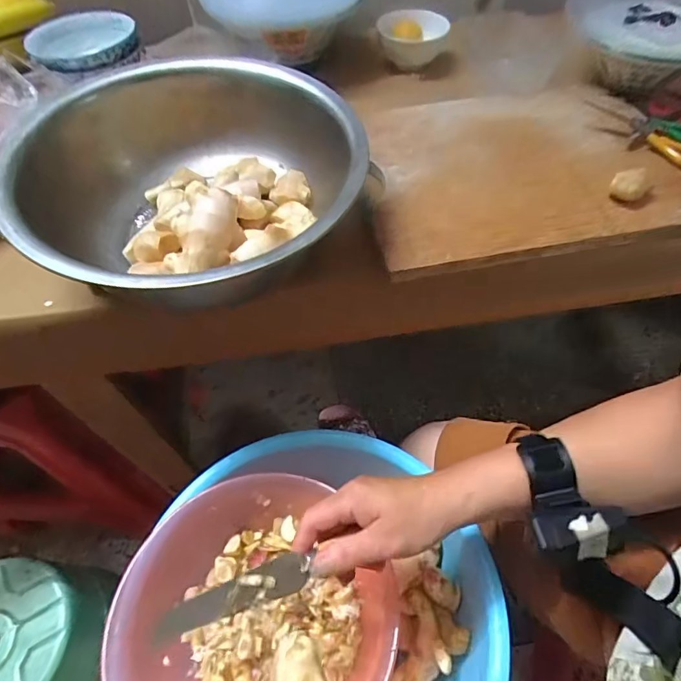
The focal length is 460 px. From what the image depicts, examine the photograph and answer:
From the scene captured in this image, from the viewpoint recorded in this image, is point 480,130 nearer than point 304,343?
No

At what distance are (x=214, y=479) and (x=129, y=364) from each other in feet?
0.54

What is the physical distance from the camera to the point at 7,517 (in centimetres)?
90.0

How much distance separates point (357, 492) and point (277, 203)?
12.93 inches

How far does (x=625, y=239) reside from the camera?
19.37 inches

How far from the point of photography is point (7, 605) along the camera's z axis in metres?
0.76

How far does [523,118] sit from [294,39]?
335mm

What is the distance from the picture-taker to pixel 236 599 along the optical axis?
329mm

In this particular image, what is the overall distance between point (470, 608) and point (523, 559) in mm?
72

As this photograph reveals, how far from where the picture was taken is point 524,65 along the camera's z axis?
866 millimetres

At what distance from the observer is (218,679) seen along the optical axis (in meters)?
0.45

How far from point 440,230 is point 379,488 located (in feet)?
0.91

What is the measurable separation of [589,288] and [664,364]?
968 millimetres

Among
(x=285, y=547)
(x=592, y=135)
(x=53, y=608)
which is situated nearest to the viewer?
(x=285, y=547)

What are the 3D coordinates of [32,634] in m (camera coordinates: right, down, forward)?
(-0.482, 0.462, 0.742)

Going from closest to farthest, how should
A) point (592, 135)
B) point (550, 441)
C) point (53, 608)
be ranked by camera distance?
point (550, 441)
point (592, 135)
point (53, 608)

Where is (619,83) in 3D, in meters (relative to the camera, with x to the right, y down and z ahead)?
(0.398, -0.366, 0.644)

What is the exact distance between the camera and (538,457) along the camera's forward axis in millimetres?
357

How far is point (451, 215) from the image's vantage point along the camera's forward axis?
1.649ft

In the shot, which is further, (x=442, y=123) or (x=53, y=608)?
(x=53, y=608)

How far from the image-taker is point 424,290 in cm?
49.2

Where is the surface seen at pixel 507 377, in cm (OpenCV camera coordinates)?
(48.2, 10.5, 131.3)

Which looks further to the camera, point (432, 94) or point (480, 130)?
point (432, 94)
